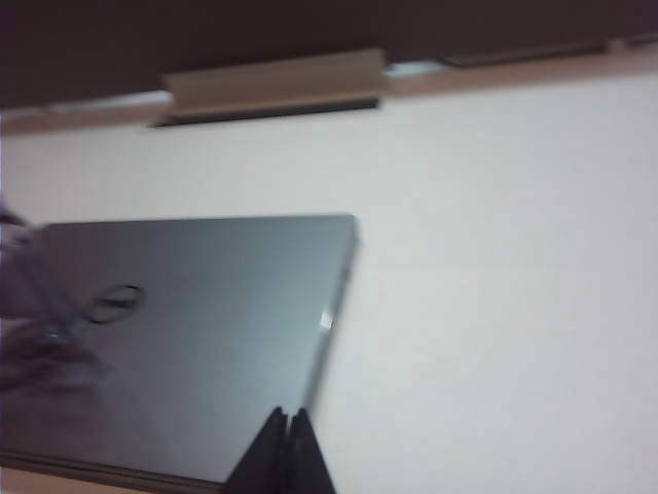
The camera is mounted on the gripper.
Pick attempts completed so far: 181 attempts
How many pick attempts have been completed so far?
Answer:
181 attempts
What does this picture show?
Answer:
A blurry view of a grey laptop with an oval logo on its lid, against a plain white surface, with a dark pointed gripper tip at the bottom edge.
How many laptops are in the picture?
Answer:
There is one laptop.
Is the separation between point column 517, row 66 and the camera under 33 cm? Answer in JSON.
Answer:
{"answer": false}
